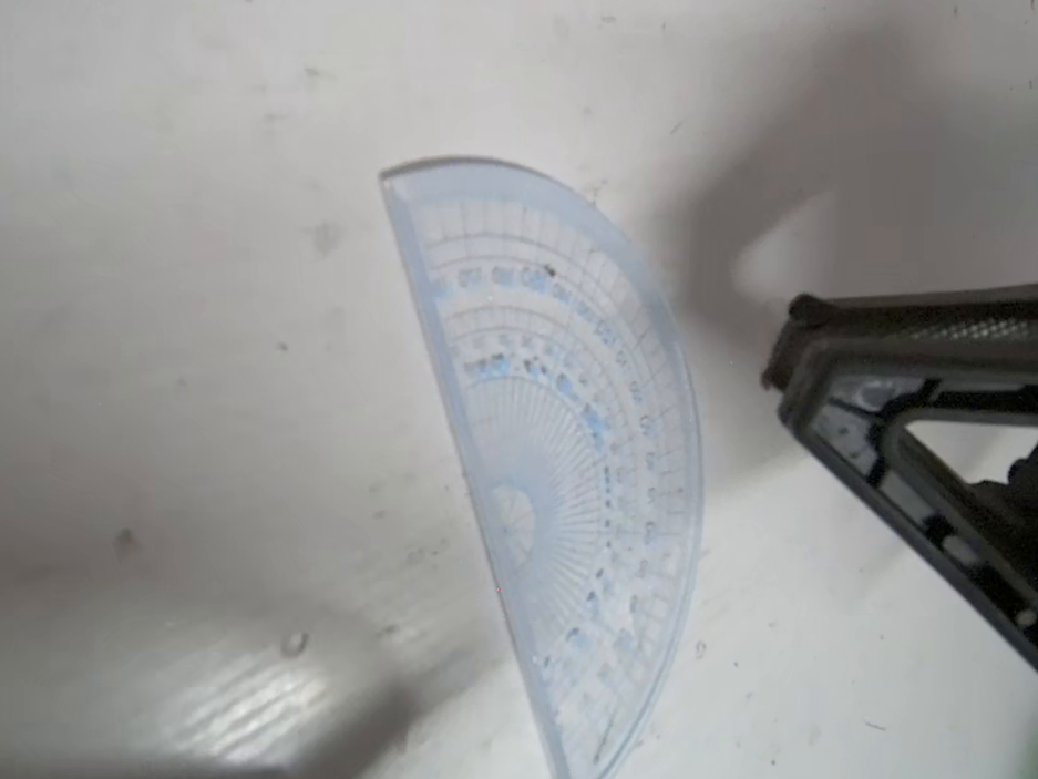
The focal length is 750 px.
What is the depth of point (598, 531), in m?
0.134
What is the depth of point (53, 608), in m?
0.077
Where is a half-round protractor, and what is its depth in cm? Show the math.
Location: (551, 335)
Edges: (502, 164), (655, 698)
Apparent span = √((655 − 502)² + (698 − 164)²) = 555 px
Physical span ≈ 9.9 cm
Distance = focal length × physical span ÷ apparent span = 750 × 9.9 ÷ 555 = 13.4 cm
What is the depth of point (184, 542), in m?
0.086
